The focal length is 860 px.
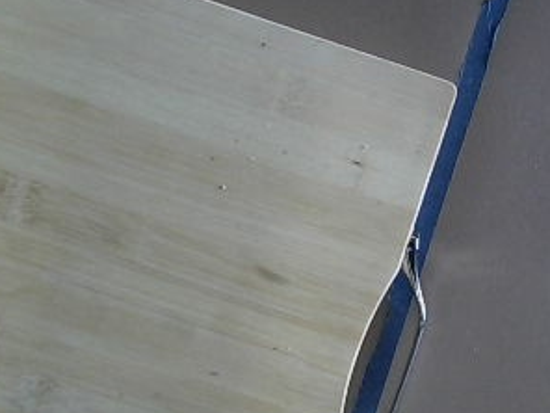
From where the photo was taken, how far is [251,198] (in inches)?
14.49

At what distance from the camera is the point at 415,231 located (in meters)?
0.368

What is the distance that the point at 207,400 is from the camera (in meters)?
0.375

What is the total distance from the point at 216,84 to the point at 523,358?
17.7cm

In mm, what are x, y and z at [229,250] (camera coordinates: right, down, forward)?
(-19, 19, 370)

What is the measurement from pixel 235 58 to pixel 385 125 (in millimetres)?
69

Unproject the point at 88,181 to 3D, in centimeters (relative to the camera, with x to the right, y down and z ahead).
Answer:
(-7.8, -1.0, 37.7)

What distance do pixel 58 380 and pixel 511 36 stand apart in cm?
24.4

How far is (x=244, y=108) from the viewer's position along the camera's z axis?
0.367 m

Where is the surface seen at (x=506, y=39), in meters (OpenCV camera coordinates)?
(0.099, -0.072, 0.361)

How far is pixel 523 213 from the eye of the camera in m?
0.364

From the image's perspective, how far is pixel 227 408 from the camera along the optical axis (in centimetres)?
37.4

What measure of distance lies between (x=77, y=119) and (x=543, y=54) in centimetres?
20.0

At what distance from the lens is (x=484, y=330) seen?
1.208 ft

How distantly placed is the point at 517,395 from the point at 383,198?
0.106 meters

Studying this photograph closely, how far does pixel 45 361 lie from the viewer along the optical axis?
384mm

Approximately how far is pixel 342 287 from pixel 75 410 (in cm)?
12.7

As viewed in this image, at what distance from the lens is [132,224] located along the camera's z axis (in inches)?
14.79
